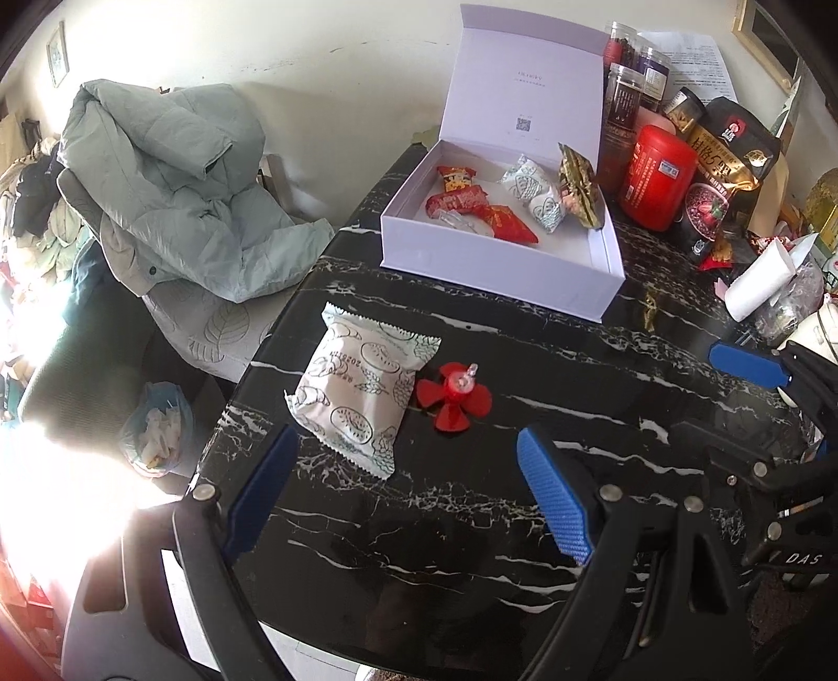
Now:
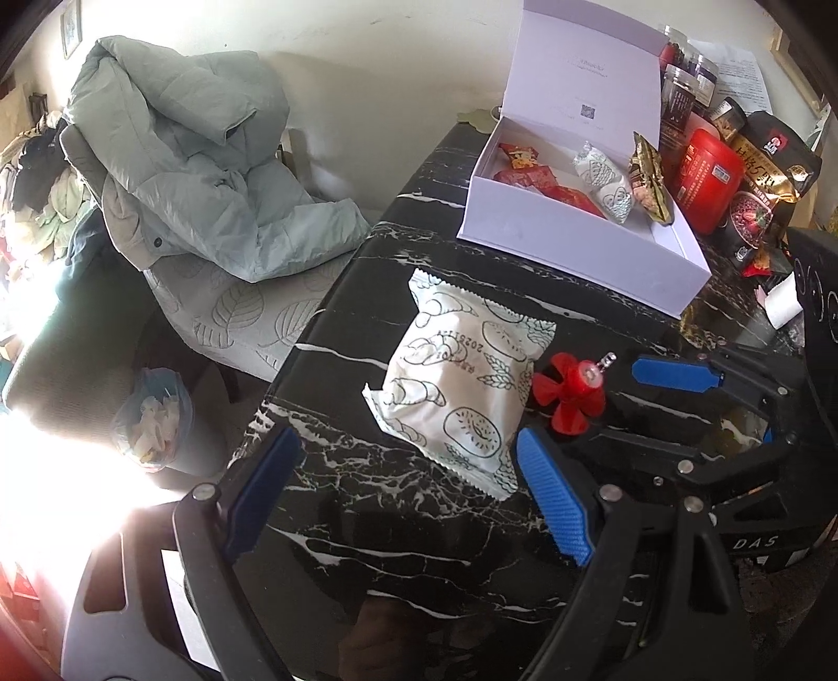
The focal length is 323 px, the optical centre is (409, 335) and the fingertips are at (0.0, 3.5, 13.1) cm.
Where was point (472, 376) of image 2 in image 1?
[350, 384]
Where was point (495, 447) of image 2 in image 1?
[368, 437]
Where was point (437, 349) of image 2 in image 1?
[327, 365]
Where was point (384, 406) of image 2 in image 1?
[294, 405]
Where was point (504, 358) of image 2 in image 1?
[376, 371]
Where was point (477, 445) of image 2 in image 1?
[354, 434]
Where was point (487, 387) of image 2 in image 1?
[362, 392]
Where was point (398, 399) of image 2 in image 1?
[301, 401]
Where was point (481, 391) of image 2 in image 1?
[357, 395]
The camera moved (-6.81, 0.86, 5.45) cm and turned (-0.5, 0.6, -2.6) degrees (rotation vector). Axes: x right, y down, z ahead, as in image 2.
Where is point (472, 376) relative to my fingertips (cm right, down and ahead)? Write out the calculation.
In image 1: (350, 384)
Lens distortion: small
Corrected for the turn = (350, 384) rotated by (0.5, -0.6, 2.6) degrees = (344, 378)
Shift in x = 344 - 472 = -128 px
Pixels from centre = 344 - 409 = -65 px
Depth = (focal length · move right - pixels from centre · move ahead) / shift = (323 · (-6.81) - (-65) · 5.45) / (-128) = (-2199.63 - (-354.25)) / (-128) = -1845.38 / (-128) = 14.4 cm
Right of the camera = (x - centre x) · depth / focal length = (472 - 409) · 14.4 / 323 = 2.8 cm
Down from the camera = (y - centre y) · depth / focal length = (376 - 335) · 14.4 / 323 = 1.8 cm
From the fingertips = (right, down, depth) - fingertips = (2.8, 1.8, 14.4) - (0.0, 3.5, 13.1) = (2.8, -1.7, 1.3) cm
Between the fingers? no
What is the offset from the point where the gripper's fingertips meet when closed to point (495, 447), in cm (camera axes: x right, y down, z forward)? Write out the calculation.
In image 1: (368, 437)
Lens distortion: small
Corrected for the turn = (368, 437) rotated by (0.5, -0.6, 2.6) degrees = (360, 432)
Shift in x = 360 - 495 = -135 px
Pixels from centre = 360 - 409 = -49 px
Depth = (focal length · move right - pixels from centre · move ahead) / shift = (323 · (-6.81) - (-49) · 5.45) / (-135) = (-2199.63 - (-267.05)) / (-135) = -1932.58 / (-135) = 14.3 cm
Right of the camera ≈ 4.1 cm
Down from the camera ≈ 5.3 cm
From the fingertips = (right, down, depth) - fingertips = (4.1, 5.3, 14.3) - (0.0, 3.5, 13.1) = (4.1, 1.8, 1.2) cm
Between the fingers? no
